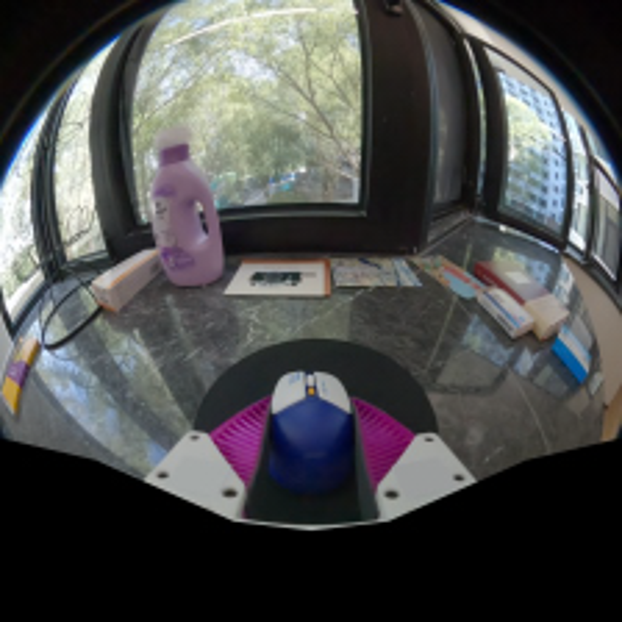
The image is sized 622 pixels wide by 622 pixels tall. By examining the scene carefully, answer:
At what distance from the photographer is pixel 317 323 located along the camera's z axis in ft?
0.995

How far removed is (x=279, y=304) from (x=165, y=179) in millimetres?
264

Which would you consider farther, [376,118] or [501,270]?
[501,270]

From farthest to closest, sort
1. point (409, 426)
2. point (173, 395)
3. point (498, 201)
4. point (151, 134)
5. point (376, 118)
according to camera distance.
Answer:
point (498, 201) → point (151, 134) → point (376, 118) → point (173, 395) → point (409, 426)

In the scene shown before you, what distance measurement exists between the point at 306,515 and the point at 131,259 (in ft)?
1.680

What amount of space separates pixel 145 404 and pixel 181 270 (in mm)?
236

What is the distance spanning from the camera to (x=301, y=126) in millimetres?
352

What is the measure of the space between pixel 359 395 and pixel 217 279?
1.007 feet

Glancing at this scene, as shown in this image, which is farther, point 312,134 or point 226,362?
point 312,134

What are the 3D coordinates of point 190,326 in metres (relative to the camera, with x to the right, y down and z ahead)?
(-0.164, 0.022, 0.300)

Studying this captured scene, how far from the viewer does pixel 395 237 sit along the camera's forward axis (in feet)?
1.454

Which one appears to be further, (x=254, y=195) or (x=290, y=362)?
(x=254, y=195)

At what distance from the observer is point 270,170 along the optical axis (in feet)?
1.341

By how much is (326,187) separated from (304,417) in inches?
16.79

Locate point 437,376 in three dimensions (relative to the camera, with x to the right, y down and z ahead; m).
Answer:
(0.135, 0.071, 0.229)

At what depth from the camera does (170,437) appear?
0.173 meters

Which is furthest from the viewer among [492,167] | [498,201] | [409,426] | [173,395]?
[498,201]

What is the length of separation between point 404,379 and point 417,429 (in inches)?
2.29

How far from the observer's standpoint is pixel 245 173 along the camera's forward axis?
0.410 m

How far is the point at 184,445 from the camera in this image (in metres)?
0.084

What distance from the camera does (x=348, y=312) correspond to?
0.319m

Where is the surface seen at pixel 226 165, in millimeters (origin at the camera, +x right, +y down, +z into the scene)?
(-168, -287, 397)

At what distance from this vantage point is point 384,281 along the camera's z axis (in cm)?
38.2
